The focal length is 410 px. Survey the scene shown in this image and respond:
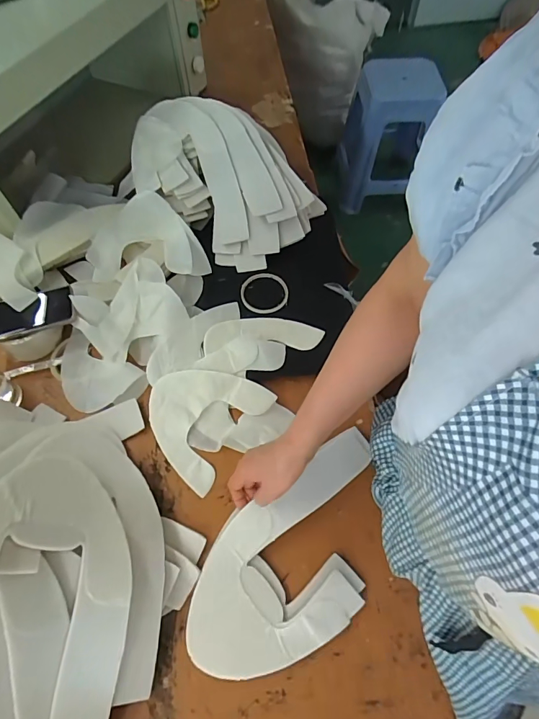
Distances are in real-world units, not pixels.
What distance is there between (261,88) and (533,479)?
1124mm

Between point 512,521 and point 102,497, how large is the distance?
46.5 cm

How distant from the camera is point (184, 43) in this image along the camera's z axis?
2.967 feet

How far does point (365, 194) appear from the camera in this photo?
5.338ft

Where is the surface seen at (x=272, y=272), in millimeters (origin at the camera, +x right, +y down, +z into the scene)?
(5, -159, 743)

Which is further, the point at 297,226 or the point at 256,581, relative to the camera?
the point at 297,226

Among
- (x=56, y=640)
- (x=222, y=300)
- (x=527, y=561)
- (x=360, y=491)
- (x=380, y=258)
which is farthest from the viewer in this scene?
(x=380, y=258)

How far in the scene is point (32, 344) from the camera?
2.139ft

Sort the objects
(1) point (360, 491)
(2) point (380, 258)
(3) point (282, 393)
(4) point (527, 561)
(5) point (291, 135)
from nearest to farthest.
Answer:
1. (4) point (527, 561)
2. (1) point (360, 491)
3. (3) point (282, 393)
4. (5) point (291, 135)
5. (2) point (380, 258)

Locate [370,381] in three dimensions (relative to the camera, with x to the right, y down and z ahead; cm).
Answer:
(11.3, 2.5, 45.5)

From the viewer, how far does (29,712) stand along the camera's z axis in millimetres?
413

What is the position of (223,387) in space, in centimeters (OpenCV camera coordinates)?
(-7.3, 4.5, 63.7)

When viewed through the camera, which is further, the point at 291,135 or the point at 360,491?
the point at 291,135

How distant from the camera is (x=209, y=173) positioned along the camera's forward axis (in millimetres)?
748

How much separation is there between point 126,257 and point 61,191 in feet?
0.756

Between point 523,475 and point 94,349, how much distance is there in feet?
2.084

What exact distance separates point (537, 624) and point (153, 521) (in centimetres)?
45.3

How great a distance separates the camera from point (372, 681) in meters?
0.484

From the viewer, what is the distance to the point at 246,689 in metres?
0.480

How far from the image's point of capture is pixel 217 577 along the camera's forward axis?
1.696 ft

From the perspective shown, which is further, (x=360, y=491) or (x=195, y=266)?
(x=195, y=266)

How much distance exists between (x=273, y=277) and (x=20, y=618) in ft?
1.929

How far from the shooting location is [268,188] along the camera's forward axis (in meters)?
0.721
